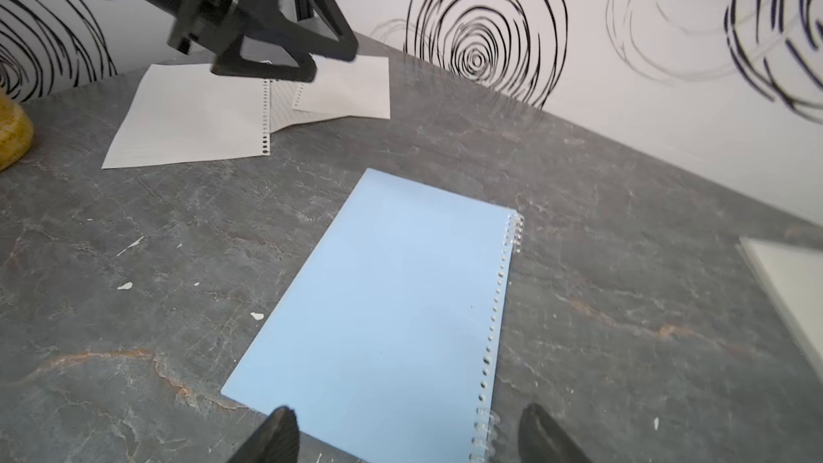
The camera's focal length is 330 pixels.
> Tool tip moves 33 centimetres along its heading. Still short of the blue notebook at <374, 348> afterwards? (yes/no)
No.
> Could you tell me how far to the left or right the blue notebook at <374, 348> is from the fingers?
For the blue notebook at <374, 348>: 2.9 centimetres to the left.
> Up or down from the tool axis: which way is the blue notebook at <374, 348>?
In the end effector's frame, the vertical direction toward the blue notebook at <374, 348> is down.
